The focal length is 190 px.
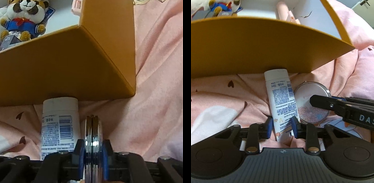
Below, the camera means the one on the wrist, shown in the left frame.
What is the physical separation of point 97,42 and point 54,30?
202mm

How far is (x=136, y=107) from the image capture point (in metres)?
0.18

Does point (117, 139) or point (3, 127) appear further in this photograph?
point (3, 127)

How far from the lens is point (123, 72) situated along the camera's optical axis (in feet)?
0.53

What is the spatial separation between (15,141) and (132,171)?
0.20m

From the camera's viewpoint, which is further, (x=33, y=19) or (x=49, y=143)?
(x=33, y=19)

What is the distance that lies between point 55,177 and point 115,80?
0.11 metres

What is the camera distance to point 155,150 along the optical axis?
0.471 feet

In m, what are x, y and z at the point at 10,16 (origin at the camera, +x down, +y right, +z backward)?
(-0.130, -0.139, -0.290)

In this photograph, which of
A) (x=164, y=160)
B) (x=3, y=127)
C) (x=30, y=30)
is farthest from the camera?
(x=30, y=30)

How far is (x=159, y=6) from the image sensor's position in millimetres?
210

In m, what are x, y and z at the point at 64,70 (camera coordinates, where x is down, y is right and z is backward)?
(-0.017, -0.022, -0.155)

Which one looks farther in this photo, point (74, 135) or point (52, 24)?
point (52, 24)

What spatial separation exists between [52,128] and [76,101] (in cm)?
4.1

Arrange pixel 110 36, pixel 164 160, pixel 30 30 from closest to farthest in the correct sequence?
1. pixel 164 160
2. pixel 110 36
3. pixel 30 30

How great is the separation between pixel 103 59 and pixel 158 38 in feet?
0.31

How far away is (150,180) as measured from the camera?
6.7 cm

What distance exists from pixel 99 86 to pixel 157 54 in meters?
0.07

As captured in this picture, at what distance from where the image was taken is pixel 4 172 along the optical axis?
0.07m

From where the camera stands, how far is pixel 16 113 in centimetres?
26.0

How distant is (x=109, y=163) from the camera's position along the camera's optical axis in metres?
0.10

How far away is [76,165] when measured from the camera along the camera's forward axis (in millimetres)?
90

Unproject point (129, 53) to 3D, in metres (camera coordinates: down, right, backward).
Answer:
(-0.039, 0.038, -0.186)
